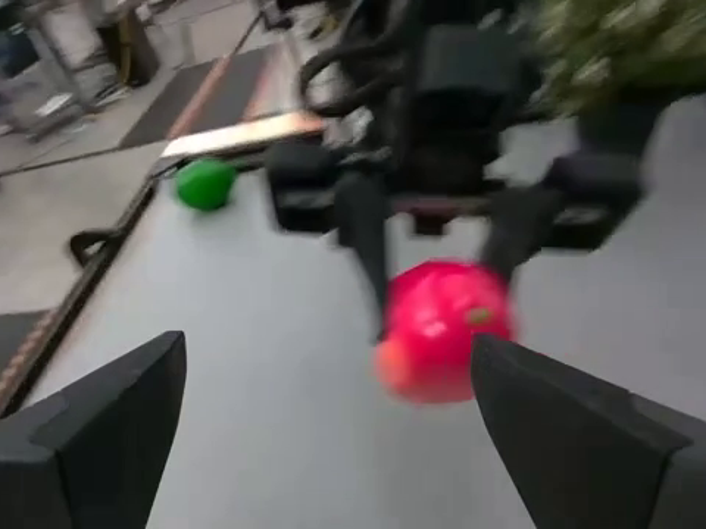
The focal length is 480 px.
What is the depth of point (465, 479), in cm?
31.5
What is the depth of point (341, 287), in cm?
48.1
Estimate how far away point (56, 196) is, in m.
3.327
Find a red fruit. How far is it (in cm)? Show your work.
Location: (444, 331)
Opposite edges: (431, 401), (462, 262)
Span in the image = √((462 − 431)² + (401 − 262)²) = 142 px
Actual span ≈ 6.1 cm
Depth = focal length × actual span ÷ span in the image = 480 × 6.1 ÷ 142 = 20.6 cm
